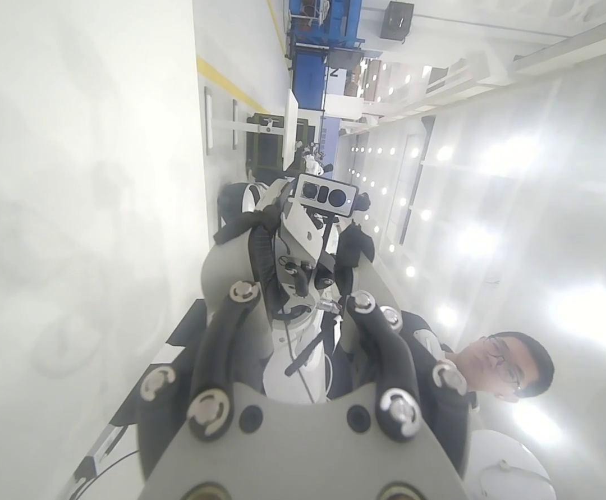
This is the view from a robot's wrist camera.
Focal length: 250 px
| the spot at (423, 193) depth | 528 cm |
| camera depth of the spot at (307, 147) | 237 cm |
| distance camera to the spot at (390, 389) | 6 cm |
